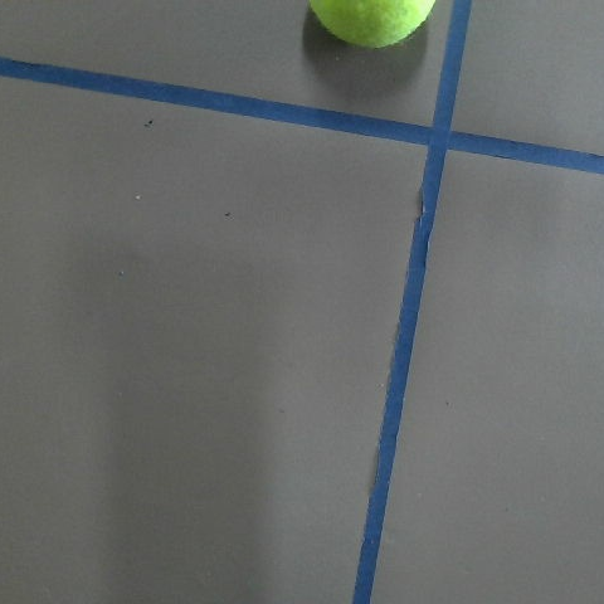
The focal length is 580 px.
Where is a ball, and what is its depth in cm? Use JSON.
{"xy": [373, 19], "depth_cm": 26.8}
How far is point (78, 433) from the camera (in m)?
0.330
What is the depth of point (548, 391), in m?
0.332
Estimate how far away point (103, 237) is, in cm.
32.2
